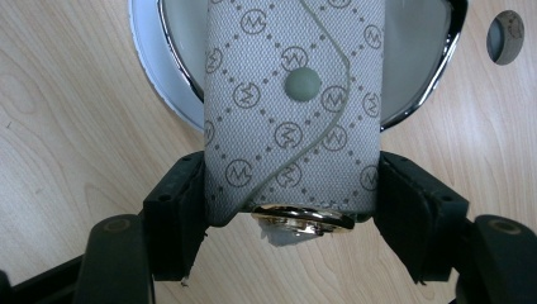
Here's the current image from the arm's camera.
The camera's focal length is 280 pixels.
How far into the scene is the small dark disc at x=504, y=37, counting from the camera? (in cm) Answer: From where the picture was taken, the small dark disc at x=504, y=37 is about 27.1 centimeters away.
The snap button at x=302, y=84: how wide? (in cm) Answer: The real width of the snap button at x=302, y=84 is roughly 1.0 centimeters.
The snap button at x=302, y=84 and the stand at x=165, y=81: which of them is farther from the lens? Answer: Of the snap button at x=302, y=84 and the stand at x=165, y=81, the more distant from the viewpoint is the stand.
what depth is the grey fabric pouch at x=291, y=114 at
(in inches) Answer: The distance from the camera to the grey fabric pouch at x=291, y=114 is 3.2 inches.
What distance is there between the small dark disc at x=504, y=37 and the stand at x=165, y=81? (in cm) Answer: Going straight from the small dark disc at x=504, y=37 to the stand at x=165, y=81 covers 32.2 centimeters.
